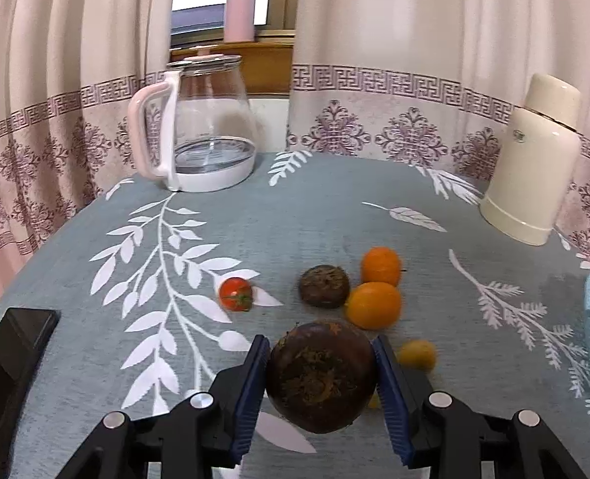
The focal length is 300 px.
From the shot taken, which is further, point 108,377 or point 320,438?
point 108,377

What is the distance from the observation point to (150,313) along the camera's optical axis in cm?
22.1

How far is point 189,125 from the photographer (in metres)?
0.376

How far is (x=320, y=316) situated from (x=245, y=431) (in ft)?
0.525

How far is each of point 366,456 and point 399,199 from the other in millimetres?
339

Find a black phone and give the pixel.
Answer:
(4, 379)

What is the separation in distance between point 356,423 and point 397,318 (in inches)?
3.43

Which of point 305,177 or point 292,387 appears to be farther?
point 305,177

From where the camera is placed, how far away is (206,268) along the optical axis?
270 mm

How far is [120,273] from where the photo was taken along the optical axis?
0.255m

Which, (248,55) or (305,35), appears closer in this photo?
(305,35)

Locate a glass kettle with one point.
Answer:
[204, 130]

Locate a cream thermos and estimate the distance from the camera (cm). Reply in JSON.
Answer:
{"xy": [536, 162], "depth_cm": 29.9}

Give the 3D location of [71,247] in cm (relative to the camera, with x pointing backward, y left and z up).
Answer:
(-28.1, 25.9, -0.2)

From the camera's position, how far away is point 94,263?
0.263 meters

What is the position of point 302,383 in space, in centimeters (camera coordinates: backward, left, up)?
(-9.4, -0.2, -4.9)

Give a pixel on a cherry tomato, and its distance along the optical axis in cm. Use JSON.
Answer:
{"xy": [236, 294], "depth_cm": 22.2}

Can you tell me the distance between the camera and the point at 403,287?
0.847 ft

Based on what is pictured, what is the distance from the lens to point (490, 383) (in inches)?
6.64

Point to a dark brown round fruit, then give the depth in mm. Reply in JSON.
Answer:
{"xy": [322, 376], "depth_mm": 94}

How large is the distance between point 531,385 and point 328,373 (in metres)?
0.194

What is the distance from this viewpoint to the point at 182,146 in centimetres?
38.3
